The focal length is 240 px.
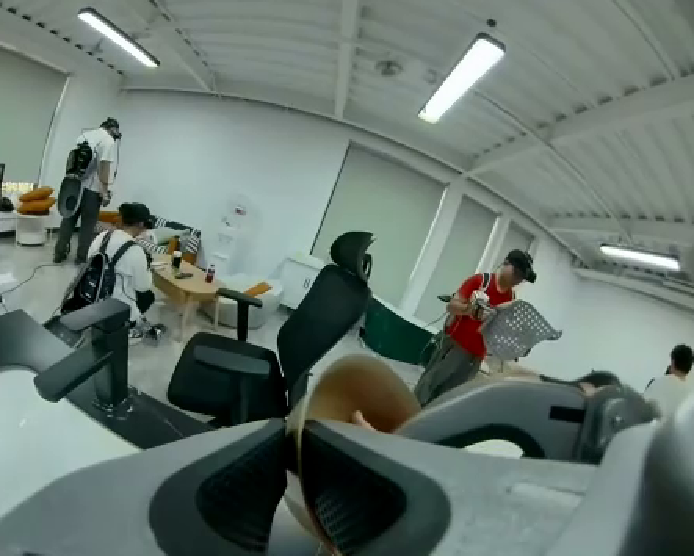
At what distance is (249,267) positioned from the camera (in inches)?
124.87

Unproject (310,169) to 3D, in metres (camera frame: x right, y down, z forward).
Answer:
(-0.451, -1.502, 3.144)

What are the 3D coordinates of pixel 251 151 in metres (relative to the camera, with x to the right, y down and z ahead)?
(-1.254, -1.816, 2.960)

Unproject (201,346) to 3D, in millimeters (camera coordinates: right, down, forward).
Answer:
(-427, 204, 596)

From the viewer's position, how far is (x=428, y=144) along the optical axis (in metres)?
3.054

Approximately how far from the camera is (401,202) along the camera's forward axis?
3.457 meters

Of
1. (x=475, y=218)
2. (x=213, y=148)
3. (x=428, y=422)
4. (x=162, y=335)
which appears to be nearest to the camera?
(x=428, y=422)

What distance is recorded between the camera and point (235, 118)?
2.842 meters

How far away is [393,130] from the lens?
2982 mm

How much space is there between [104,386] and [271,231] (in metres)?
3.149

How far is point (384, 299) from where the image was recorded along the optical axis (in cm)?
363.8

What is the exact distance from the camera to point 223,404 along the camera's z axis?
69.1 centimetres

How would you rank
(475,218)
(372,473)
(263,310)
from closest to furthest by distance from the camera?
(372,473), (263,310), (475,218)

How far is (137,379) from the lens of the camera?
96.8 cm

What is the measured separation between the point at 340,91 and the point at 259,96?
4.074 ft

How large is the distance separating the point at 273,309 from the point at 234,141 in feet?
8.086

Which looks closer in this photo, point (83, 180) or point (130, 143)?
point (83, 180)

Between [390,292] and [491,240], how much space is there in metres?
1.814

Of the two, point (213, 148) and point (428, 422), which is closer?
point (428, 422)

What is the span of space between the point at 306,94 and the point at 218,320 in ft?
10.033

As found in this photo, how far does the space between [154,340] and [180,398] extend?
3.562 ft

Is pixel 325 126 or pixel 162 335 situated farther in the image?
pixel 325 126

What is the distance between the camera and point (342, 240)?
3.372 feet
